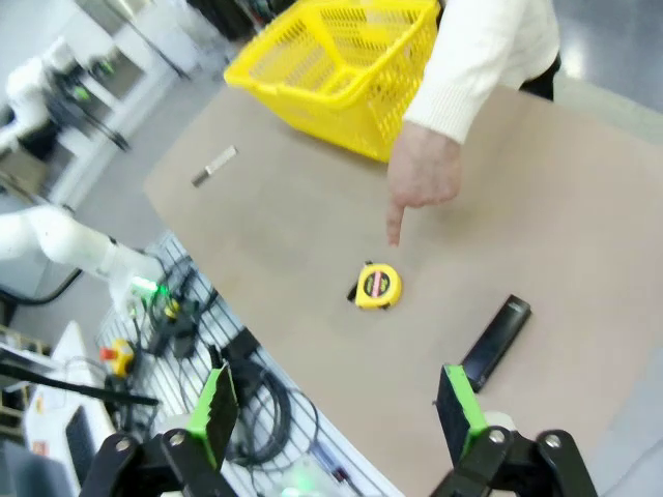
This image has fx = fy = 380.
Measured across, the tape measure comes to 64 mm.
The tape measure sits 497 mm from the camera.
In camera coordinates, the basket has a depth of 760 mm.
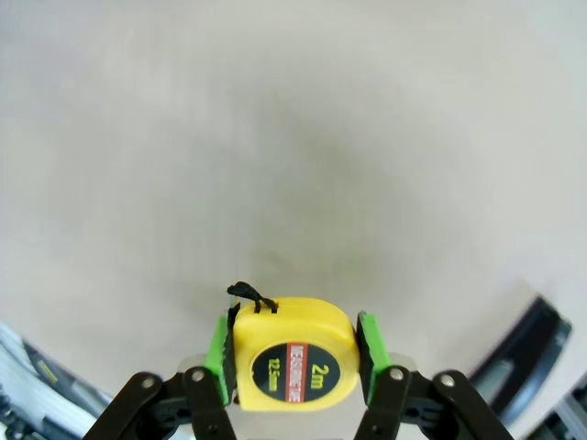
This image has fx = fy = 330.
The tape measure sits 121 mm from the camera.
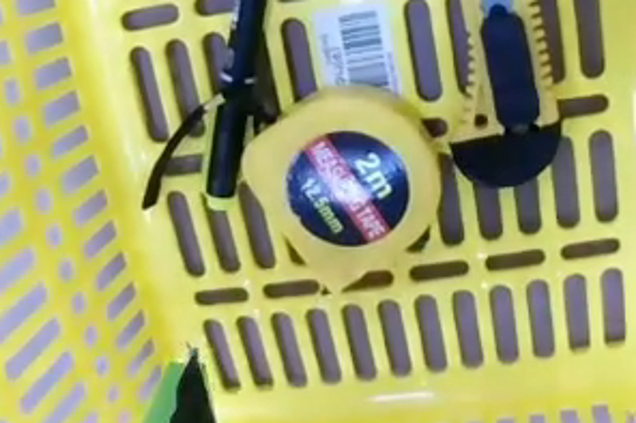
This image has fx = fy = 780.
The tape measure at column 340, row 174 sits 245 mm from the camera.
